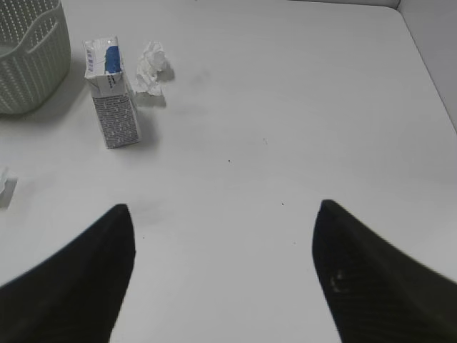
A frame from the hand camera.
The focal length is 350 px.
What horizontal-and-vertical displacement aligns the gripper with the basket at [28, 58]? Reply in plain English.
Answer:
Slide 19.7cm to the left and 1.7cm up.
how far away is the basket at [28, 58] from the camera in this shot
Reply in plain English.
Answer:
36.0cm or so.
